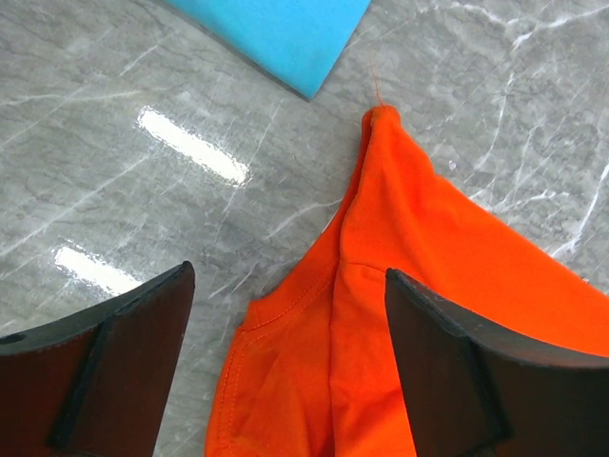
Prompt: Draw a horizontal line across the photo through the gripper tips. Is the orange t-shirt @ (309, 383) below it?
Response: Yes.

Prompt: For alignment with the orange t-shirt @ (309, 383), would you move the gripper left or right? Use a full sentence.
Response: Compared with the jaws, the orange t-shirt @ (309, 383) is off to the right.

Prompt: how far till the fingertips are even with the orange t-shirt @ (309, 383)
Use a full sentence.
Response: The forward offset of the orange t-shirt @ (309, 383) from the gripper's fingertips along the approach axis is 0.7 centimeters.

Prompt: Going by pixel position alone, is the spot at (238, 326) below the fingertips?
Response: Yes.

